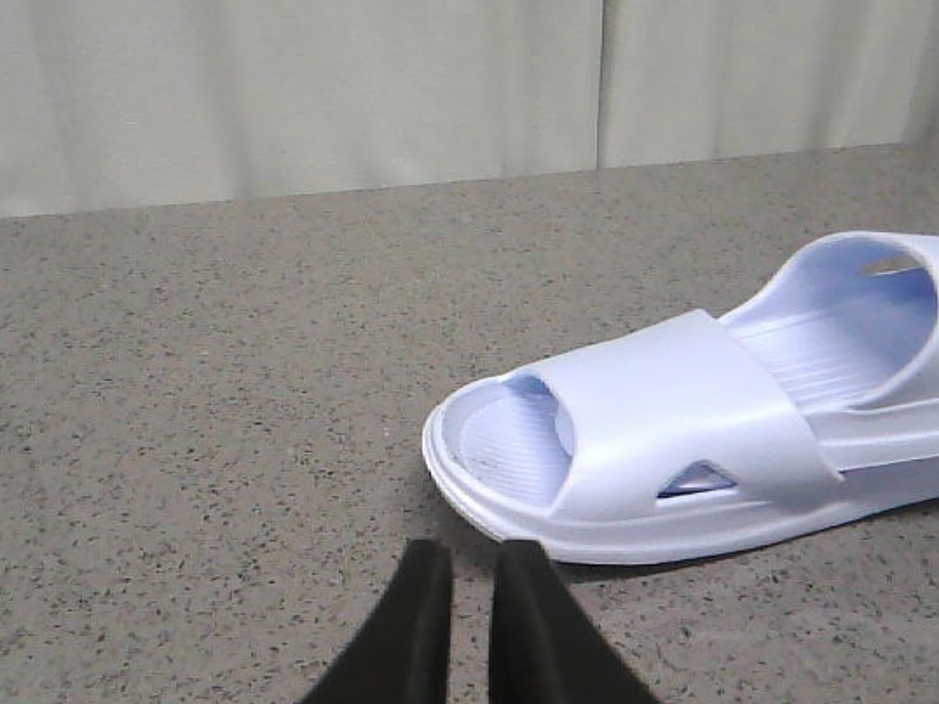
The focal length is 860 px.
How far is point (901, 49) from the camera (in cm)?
64.0
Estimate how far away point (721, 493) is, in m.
0.294
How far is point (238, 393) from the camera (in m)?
0.391
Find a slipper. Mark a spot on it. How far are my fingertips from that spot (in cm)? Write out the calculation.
Where the fingertips would meet: at (472, 601), depth ≈ 11.6 cm
Slipper: at (864, 390), depth ≈ 31.4 cm
Forward = object depth - fingertip depth = 31.4 - 11.6 = 19.8 cm
Right of the fingertips ≈ 14.2 cm
Down from the fingertips ≈ -2.1 cm
Total distance = sqrt(forward^2 + right^2 + down^2) = sqrt(19.8^2 + 14.2^2 + (-2.1)^2) = 24.5 cm
